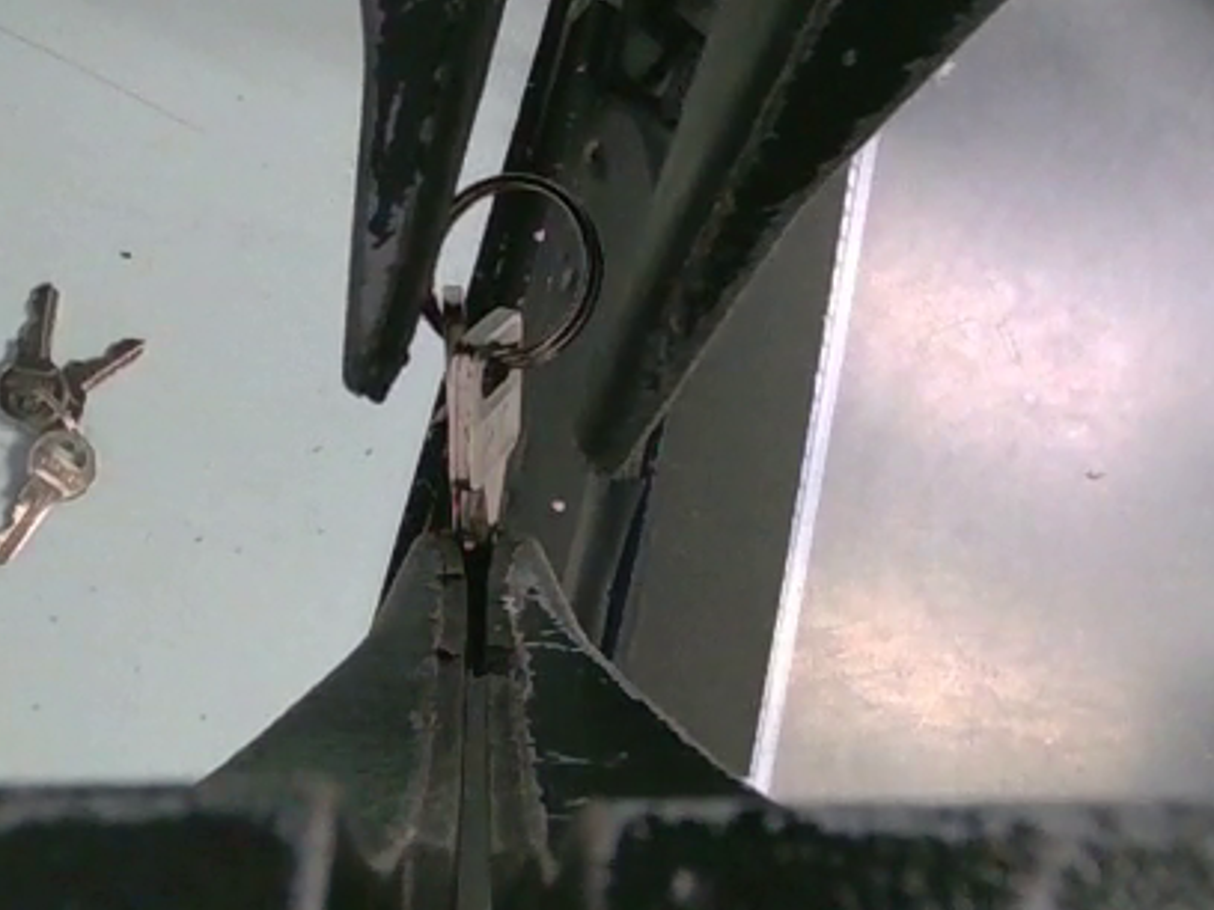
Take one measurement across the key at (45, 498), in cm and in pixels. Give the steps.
Actual size ≈ 3.3 cm
Endpoints: (22, 547), (77, 432)
Size in pixels = sqrt((77 - 22)^2 + (547 - 432)^2) = 127 px
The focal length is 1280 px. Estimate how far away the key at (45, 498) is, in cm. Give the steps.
Distance = focal length * actual size / size in pixels = 1280 * 3.3 / 127 = 33.3 cm
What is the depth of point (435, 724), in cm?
8.9
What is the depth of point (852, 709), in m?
0.44
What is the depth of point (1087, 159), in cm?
56.6
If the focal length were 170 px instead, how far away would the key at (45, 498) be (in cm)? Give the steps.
Distance = focal length * actual size / size in pixels = 170 * 3.3 / 127 = 4.4 cm
